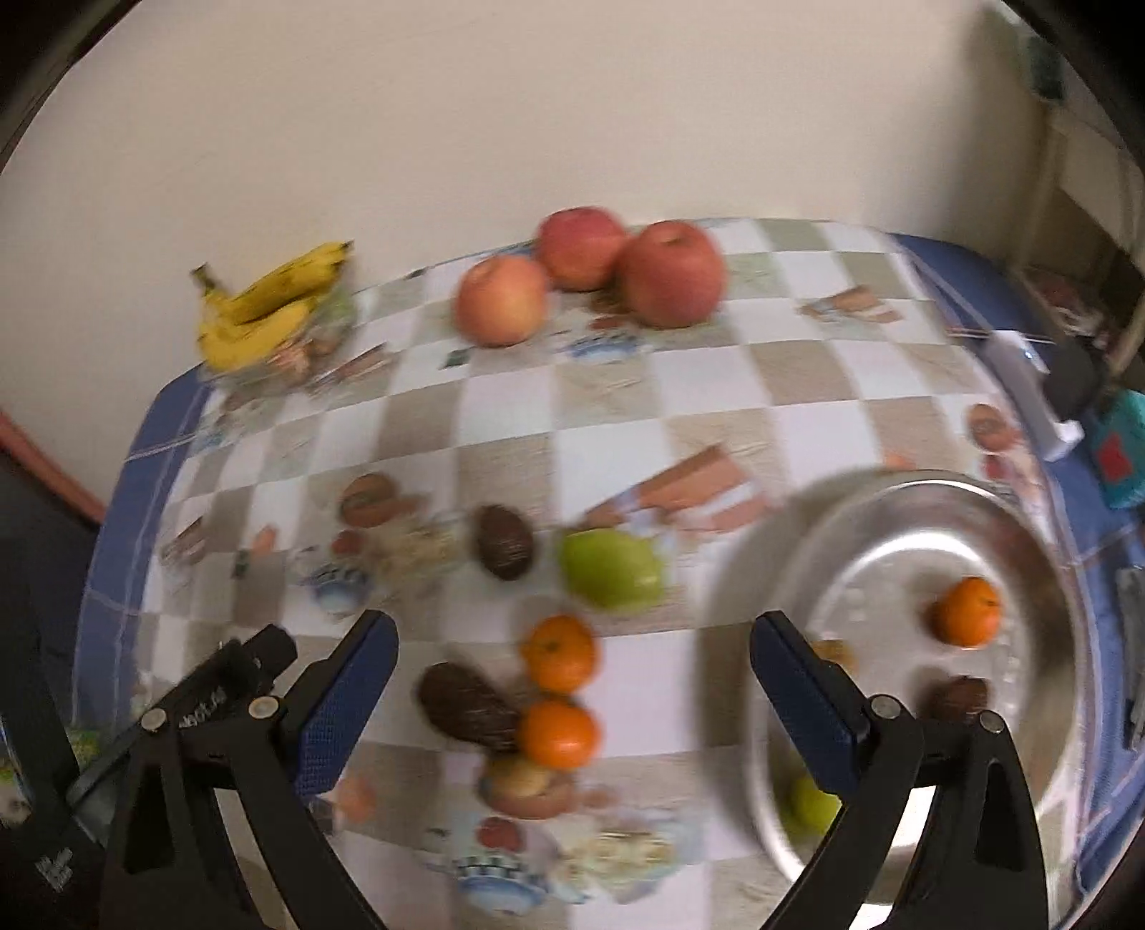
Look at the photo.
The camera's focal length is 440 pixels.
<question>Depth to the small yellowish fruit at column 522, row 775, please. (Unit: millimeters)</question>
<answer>It's about 170 mm away.</answer>
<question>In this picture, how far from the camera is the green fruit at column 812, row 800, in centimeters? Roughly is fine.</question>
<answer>Its depth is about 13 cm.</answer>
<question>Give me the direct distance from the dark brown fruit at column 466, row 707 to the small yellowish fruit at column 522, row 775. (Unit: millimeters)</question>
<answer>Best guess: 41 mm.</answer>
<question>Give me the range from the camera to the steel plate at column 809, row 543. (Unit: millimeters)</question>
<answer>183 mm.</answer>
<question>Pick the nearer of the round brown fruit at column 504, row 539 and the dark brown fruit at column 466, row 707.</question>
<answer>The nearer one is the dark brown fruit.</answer>
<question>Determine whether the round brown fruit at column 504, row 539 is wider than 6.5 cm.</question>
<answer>no</answer>
